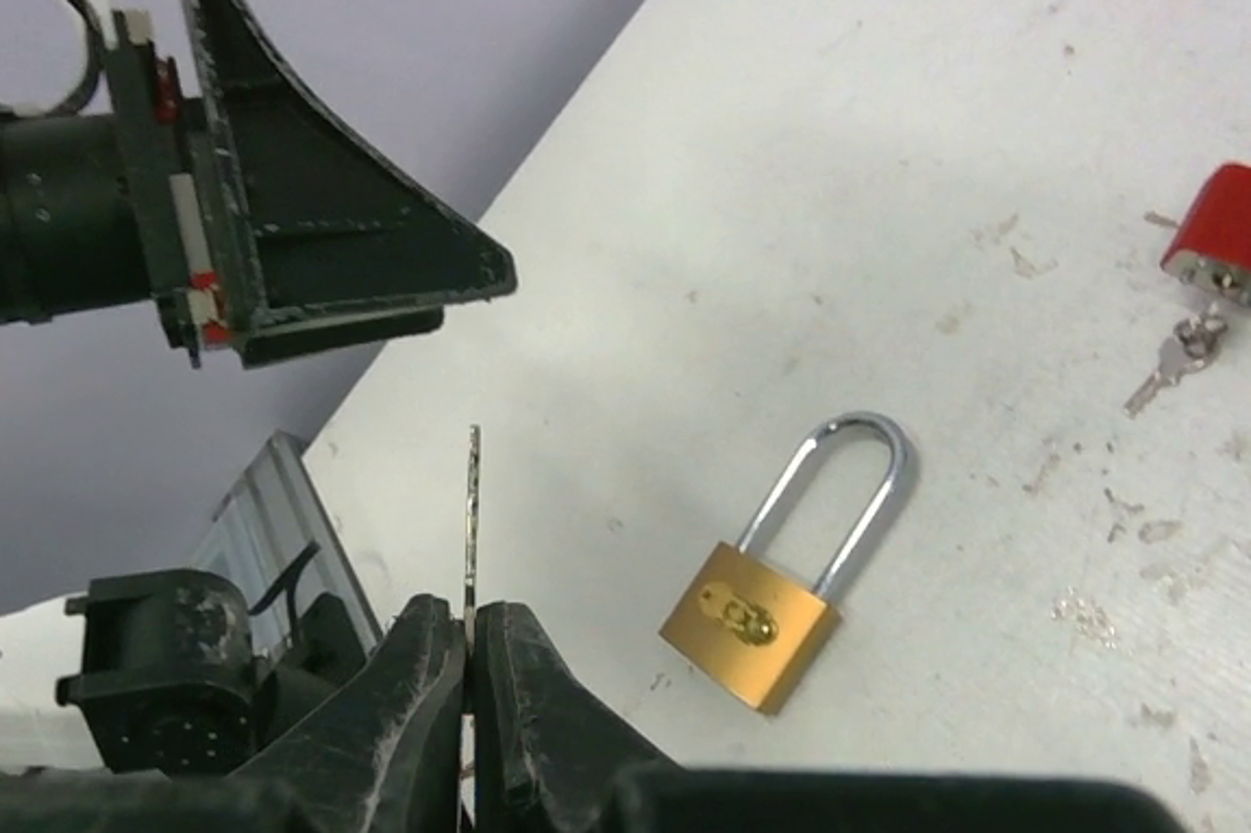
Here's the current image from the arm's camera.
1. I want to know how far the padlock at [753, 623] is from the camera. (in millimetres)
345
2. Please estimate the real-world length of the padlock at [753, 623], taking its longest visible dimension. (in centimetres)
11.6
